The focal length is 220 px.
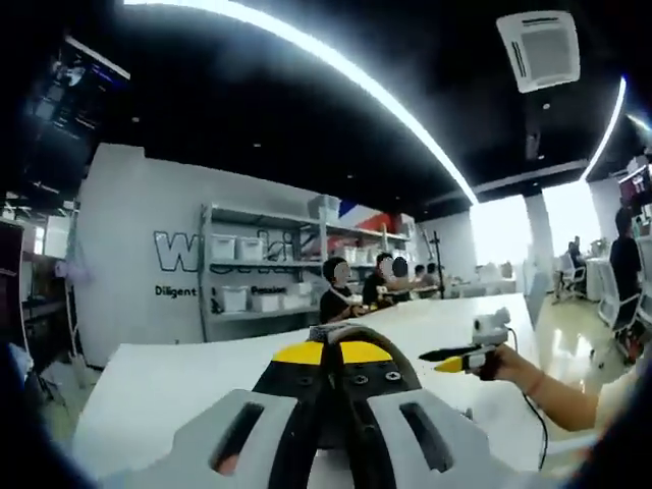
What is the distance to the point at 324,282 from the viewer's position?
2.852 m

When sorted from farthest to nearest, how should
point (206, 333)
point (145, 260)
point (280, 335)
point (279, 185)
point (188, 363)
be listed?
1. point (279, 185)
2. point (206, 333)
3. point (145, 260)
4. point (280, 335)
5. point (188, 363)

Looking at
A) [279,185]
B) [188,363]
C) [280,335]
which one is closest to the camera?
[188,363]

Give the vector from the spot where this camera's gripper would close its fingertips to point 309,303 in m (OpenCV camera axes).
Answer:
(-0.247, 0.669, 2.478)

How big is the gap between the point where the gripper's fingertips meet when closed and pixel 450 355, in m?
0.373

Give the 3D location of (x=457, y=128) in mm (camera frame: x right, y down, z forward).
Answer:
(1906, -1717, 2452)

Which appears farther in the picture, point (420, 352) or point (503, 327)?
point (420, 352)

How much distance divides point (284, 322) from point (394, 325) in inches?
82.20

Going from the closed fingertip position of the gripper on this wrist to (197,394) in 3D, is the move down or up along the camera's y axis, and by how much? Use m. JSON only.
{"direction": "down", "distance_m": 0.332}

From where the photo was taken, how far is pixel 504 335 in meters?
0.278

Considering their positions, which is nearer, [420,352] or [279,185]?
[420,352]

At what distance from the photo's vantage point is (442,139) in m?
2.733

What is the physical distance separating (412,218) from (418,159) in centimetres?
238.4

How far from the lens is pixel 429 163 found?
3.413 meters

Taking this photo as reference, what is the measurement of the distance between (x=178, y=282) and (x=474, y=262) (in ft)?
20.262

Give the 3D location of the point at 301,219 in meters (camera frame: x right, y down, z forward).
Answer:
(-0.360, -0.320, 2.723)

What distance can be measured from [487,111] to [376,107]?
1656mm

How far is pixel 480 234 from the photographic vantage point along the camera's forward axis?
4.710 meters

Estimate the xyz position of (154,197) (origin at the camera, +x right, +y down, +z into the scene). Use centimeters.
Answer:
(-209.5, -57.0, 191.5)

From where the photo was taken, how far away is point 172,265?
2.035 metres

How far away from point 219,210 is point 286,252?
1.332 m

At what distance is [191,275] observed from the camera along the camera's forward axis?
217.8 cm

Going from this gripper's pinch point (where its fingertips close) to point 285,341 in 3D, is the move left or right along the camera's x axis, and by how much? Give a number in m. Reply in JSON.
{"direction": "left", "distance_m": 0.206}

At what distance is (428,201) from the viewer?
502.1 cm

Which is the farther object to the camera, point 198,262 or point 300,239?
point 300,239

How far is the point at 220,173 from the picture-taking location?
8.563 feet

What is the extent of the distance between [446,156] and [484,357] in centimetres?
304.1
